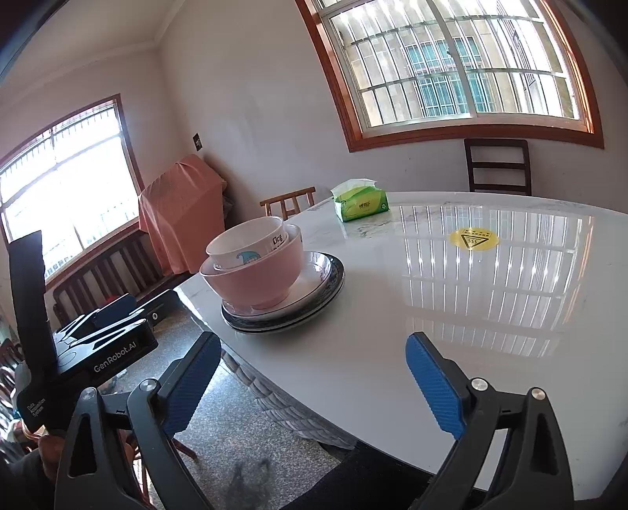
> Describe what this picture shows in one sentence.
Black gripper jaws with blue pads reach toward a shiny white table holding stacked bowls and plates and a green tissue pack, in a room with barred windows and wooden chairs.
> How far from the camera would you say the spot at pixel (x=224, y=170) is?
~2.22 m
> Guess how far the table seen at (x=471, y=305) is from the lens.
~0.24 m
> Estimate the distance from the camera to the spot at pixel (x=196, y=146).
~2.34 m
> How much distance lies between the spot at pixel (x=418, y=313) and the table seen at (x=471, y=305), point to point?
~0.07 m
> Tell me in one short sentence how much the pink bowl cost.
The photo can't show what the pink bowl cost.
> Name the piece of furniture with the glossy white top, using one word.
Table
